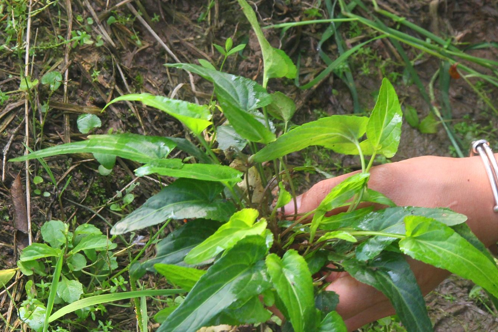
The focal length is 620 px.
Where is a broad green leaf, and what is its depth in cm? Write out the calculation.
Location: (112, 147)
Edges: (11, 159), (175, 145)
Size in the image = sqrt((175 - 11)^2 + (159 - 145)^2) = 165 px
True size: about 7.4 cm
Depth = focal length * true size / size in the image = 620 * 7.4 / 165 = 27.8 cm
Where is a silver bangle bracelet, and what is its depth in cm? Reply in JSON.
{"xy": [496, 190], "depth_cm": 32.1}
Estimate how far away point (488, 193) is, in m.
0.324
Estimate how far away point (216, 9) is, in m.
0.425
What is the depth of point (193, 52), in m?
0.413
